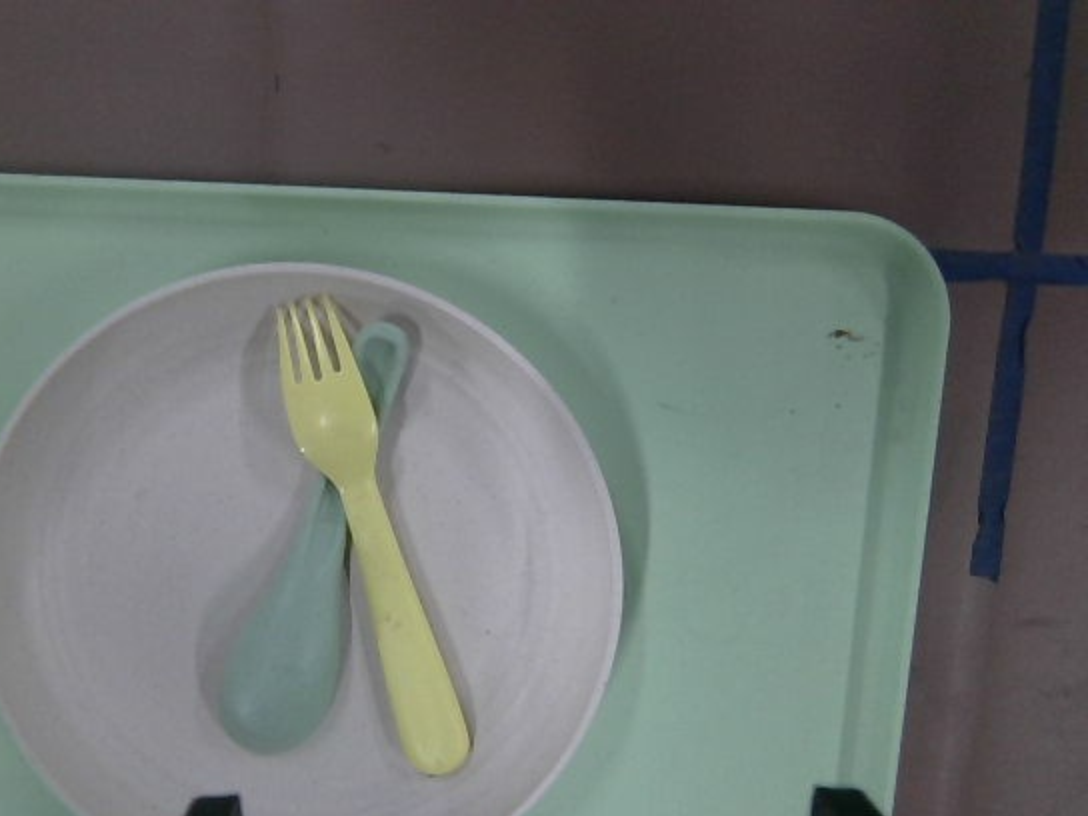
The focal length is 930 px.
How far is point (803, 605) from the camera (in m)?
0.316
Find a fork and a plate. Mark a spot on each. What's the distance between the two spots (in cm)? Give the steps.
Fork: at (325, 399), depth ≈ 28.0 cm
Plate: at (143, 489), depth ≈ 30.2 cm
Difference in the image plane ≈ 6.8 cm
Depth difference = 30.2 - 28.0 = 2.2 cm
Total distance = √(difference in the image plane² + depth difference²) = √(6.8² + 2.2²) = 7.1 cm
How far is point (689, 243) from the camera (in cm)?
29.9
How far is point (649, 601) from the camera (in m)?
0.315
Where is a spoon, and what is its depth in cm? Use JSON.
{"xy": [281, 675], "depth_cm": 30.9}
